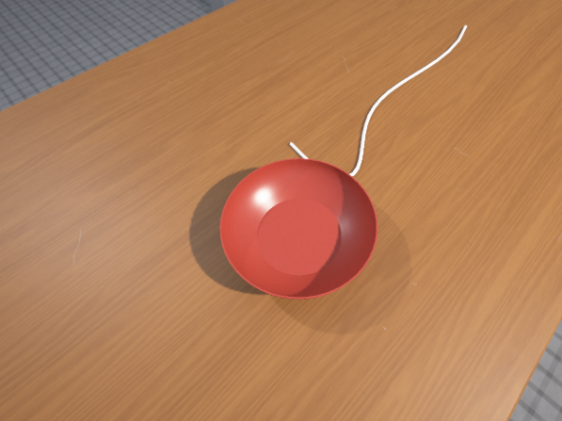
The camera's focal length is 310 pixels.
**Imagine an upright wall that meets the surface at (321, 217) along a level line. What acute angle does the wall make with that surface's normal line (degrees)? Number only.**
0

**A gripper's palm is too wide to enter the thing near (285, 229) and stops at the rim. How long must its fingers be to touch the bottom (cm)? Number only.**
3

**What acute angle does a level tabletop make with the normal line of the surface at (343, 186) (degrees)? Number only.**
39

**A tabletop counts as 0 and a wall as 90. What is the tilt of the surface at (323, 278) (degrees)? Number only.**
36

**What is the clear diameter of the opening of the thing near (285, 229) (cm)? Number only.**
12

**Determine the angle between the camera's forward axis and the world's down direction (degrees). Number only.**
30

